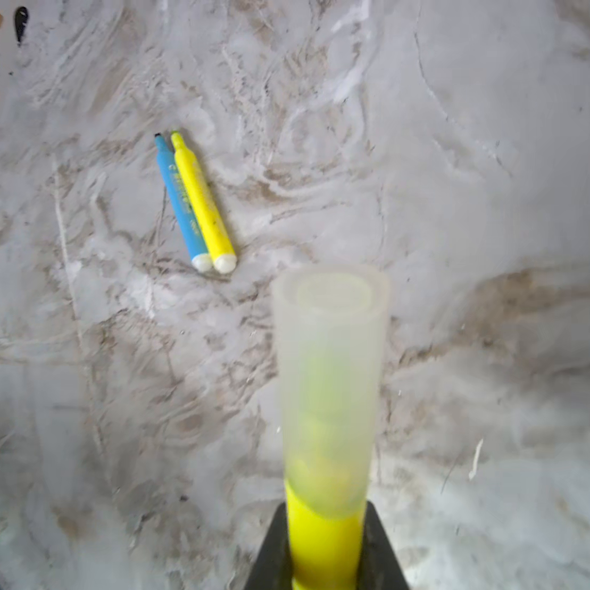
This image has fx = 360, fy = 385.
The straight-line distance between the gripper tips and the held yellow pen @ column 323, row 575 is 2.7 centimetres.
The end effector points straight at the loose yellow pen @ column 203, row 204 after shifting 8.2 centimetres left and 4.0 centimetres up.
The forward offset of the loose yellow pen @ column 203, row 204 from the gripper's fingertips along the gripper's pointing direction is 19.4 centimetres.
